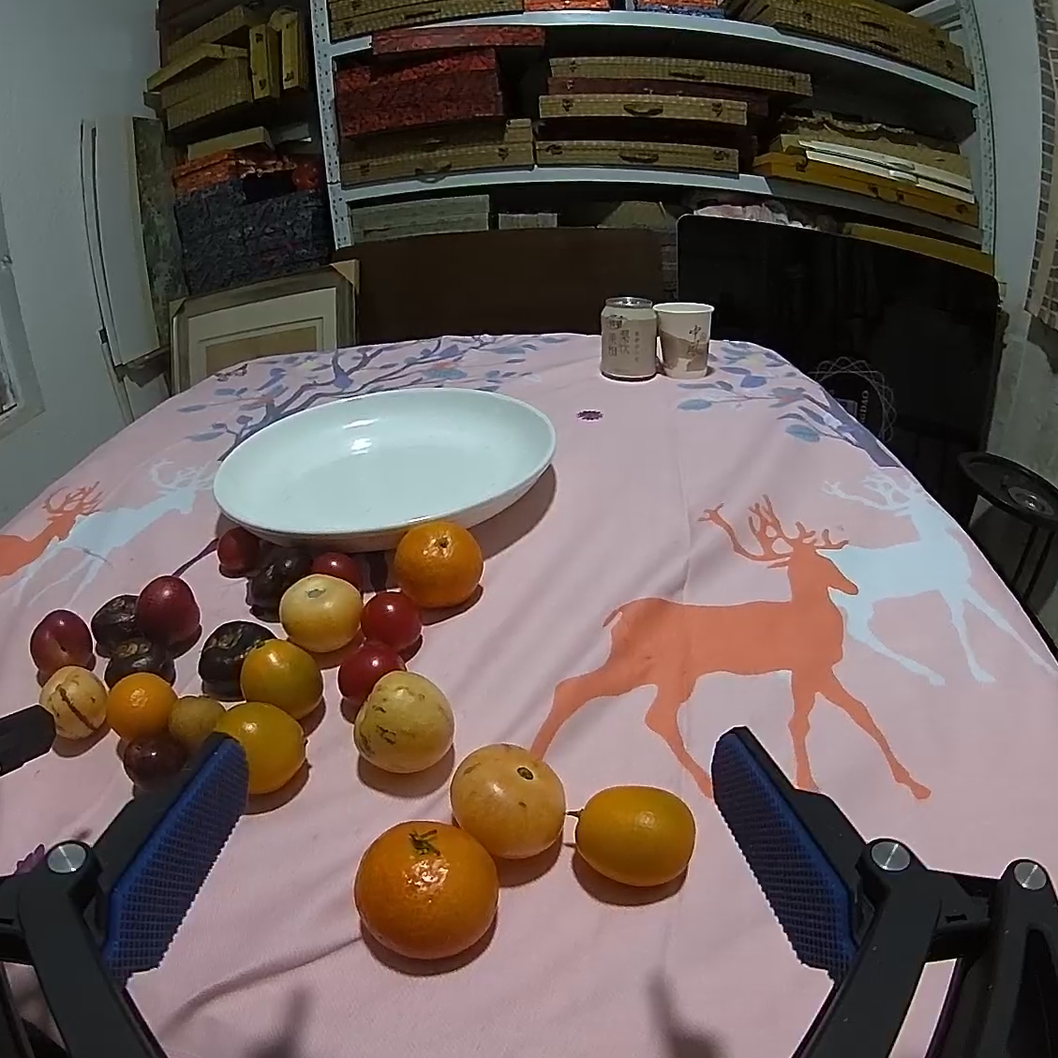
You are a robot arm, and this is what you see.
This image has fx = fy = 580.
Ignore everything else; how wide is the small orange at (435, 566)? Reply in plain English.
The small orange at (435, 566) is roughly 1.9 inches across.

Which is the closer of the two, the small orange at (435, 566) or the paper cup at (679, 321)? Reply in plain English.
Of the two, the small orange at (435, 566) and the paper cup at (679, 321), the one nearest the camera is the small orange.

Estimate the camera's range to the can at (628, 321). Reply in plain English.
From the viewpoint of this photo, the can at (628, 321) is 23.0 inches away.

